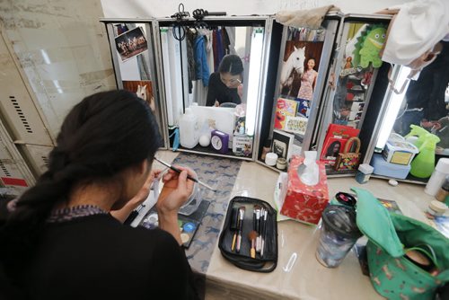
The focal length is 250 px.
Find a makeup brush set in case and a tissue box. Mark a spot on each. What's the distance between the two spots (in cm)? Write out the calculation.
Makeup brush set in case: pixel (250, 234), depth ≈ 62.4 cm
Tissue box: pixel (304, 195), depth ≈ 64.0 cm
Gap across the image ≈ 17.2 cm
Depth gap = 64.0 - 62.4 = 1.6 cm
Total distance = sqrt(gap across the image^2 + depth gap^2) = sqrt(17.2^2 + 1.6^2) = 17.3 cm
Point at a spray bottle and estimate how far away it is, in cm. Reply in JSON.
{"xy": [425, 157], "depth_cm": 86.9}
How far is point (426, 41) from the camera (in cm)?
61.6
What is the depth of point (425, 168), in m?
0.872
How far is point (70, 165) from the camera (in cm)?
38.5
